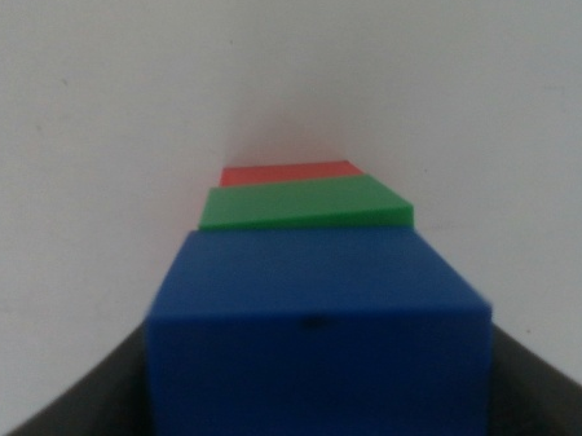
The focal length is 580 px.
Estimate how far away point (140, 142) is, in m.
0.227
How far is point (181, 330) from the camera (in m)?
0.097
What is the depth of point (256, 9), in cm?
22.2
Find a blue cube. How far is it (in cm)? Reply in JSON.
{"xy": [320, 325], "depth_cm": 9.9}
